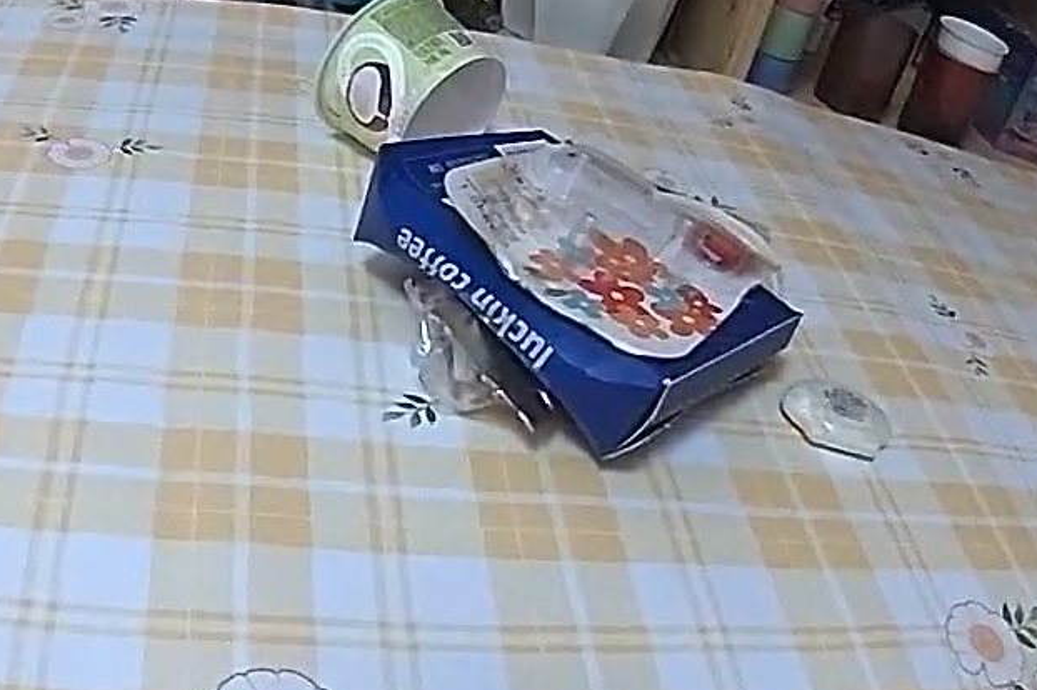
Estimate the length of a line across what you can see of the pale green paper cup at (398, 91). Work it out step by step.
Physical span ≈ 7.3 cm
Edges: (352, 138), (462, 28)
Apparent span = √((462 − 352)² + (138 − 28)²) = 156 px
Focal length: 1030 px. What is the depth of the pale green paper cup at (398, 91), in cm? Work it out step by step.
Depth = focal length × physical span / apparent span = 1030 × 7.3 / 156 = 48.2 cm
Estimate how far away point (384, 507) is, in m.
0.33
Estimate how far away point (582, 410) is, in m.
0.34
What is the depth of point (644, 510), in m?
0.35
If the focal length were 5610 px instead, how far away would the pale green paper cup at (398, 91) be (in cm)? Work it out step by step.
Depth = focal length × physical span / apparent span = 5610 × 7.3 / 156 = 262.5 cm
